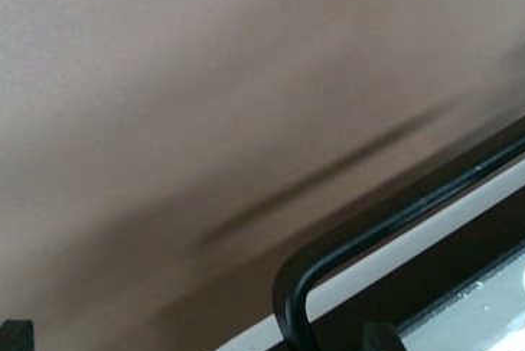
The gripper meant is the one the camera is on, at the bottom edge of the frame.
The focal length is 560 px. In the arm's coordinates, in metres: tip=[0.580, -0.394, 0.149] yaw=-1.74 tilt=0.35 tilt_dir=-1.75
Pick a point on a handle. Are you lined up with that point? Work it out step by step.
Handle: at (356, 236)
Going straight down, the gripper lands at: (121, 213)
Gap right in the image ≈ 0.060 m
Gap up in the image ≈ 0.019 m (as if seen from straight overhead; perspective puts the point's pixel below the landing spot)
Image right, in the arm's axes = (cos(yaw), sin(yaw)) = (cos(-1.74), sin(-1.74)) = (-0.168, -0.986)
Image up, in the arm's axes = (-sin(yaw), cos(yaw)) = (0.986, -0.168)
Move = gap right × image right + gap up × image up = 0.060 × (-0.168, -0.986) + 0.019 × (0.986, -0.168) = (0.009, -0.062) m
New position = tip + move = (0.580, -0.394) + (0.009, -0.062) = (0.589, -0.456) m
Distance to move = √(0.009² + (-0.062)²) = 0.063 m
Lined up (within 0.02 m)? 0.063 ≥ 0.02, so no
